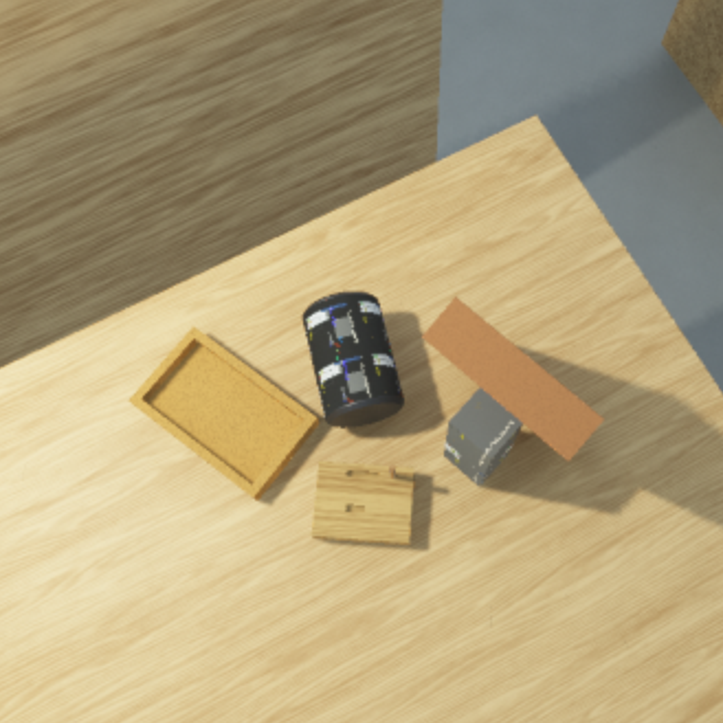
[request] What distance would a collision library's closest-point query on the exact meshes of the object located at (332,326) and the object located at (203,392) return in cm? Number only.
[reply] 1.0
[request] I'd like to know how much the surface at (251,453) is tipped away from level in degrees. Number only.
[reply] 0
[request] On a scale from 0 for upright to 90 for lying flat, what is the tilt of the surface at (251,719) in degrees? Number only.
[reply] 90
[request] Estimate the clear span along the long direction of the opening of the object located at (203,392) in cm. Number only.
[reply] 13.4
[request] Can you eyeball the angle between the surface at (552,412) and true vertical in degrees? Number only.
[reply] 74
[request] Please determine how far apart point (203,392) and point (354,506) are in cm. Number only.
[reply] 18.3
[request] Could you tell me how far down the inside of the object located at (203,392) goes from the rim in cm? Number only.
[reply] 1.4
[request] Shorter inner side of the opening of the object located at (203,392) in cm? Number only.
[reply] 7.5
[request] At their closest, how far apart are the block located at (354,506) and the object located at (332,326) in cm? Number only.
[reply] 3.2
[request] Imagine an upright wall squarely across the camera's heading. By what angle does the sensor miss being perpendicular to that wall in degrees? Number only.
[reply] 18
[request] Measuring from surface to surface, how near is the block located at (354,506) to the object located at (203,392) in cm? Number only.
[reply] 2.7
